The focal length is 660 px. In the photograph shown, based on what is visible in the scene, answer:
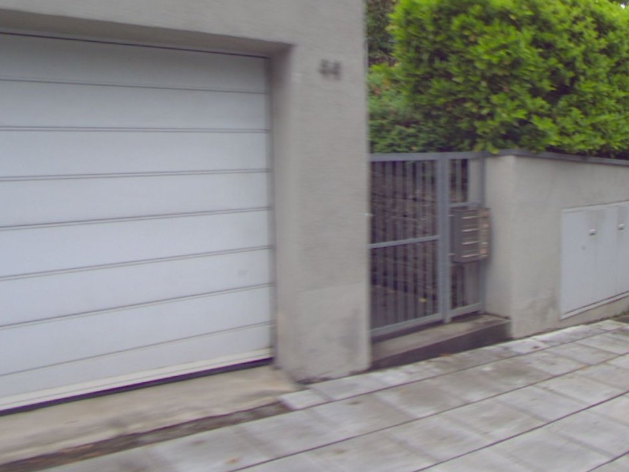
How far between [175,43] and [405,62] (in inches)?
111

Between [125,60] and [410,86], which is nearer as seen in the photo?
[125,60]

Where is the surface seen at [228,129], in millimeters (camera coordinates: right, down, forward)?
(-576, -698, 4495)

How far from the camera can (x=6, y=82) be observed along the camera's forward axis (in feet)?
12.4

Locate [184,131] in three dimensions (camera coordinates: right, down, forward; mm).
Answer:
(-838, -667, 4374)

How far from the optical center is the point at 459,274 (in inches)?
241

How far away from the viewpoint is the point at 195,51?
435cm

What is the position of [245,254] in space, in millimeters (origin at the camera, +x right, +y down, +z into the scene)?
(-474, 121, 4700)

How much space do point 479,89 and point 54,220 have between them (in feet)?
12.7

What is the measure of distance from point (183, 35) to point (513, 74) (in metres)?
3.01

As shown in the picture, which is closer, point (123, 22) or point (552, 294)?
point (123, 22)

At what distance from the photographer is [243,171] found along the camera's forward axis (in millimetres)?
4630

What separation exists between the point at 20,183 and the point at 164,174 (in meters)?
0.83

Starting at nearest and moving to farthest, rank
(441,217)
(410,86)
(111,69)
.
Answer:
1. (111,69)
2. (441,217)
3. (410,86)

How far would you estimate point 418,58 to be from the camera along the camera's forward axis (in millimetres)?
6273

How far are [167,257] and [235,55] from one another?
54.6 inches

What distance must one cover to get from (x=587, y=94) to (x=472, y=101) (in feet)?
4.01

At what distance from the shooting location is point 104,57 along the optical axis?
13.2ft

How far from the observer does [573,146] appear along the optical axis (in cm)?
604

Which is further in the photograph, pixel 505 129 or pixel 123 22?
pixel 505 129

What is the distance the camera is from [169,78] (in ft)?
14.1

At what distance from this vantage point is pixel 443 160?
22.1 feet

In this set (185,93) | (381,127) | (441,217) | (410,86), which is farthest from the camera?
(381,127)
